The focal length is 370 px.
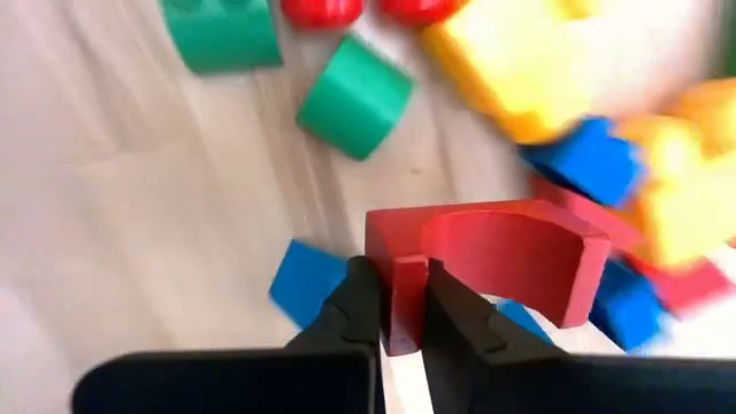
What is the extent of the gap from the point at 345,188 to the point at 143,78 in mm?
84

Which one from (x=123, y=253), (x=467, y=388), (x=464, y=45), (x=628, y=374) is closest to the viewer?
(x=628, y=374)

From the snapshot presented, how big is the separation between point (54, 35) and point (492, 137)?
0.542 feet

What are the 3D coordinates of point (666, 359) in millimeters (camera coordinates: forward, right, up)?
(36, 29, -15)

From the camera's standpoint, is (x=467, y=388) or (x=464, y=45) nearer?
(x=467, y=388)

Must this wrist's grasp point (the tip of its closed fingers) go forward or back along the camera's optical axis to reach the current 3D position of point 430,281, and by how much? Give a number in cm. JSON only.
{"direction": "back", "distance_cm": 2.0}

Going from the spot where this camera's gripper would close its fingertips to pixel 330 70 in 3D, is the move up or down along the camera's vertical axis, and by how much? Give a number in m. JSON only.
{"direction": "up", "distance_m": 0.065}

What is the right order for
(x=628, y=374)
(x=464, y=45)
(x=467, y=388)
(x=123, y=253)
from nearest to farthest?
(x=628, y=374)
(x=467, y=388)
(x=464, y=45)
(x=123, y=253)

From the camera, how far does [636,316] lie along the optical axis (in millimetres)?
158

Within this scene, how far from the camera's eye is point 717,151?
0.468 feet

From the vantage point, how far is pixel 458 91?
0.495ft

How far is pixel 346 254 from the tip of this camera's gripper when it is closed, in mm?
61

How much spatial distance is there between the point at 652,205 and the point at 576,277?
70mm

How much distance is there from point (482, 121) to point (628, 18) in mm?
74

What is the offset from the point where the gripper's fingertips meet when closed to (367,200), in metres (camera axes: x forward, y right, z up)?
(0.052, -0.011, 0.022)

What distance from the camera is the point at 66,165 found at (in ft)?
0.452

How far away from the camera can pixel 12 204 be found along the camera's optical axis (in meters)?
0.140

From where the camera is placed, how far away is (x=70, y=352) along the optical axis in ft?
0.534

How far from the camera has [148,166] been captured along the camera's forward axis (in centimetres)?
14.2

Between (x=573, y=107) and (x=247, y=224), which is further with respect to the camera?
(x=247, y=224)

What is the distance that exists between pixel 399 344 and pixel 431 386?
12 millimetres

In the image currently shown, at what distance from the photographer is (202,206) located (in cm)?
15.0

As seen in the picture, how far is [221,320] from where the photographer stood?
0.170m

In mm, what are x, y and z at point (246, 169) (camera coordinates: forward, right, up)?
(148, -48, 16)

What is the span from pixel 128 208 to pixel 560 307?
0.157 metres

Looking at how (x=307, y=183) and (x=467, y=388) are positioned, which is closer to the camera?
(x=467, y=388)

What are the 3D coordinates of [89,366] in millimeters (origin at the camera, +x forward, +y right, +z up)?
(167, -126, -71)
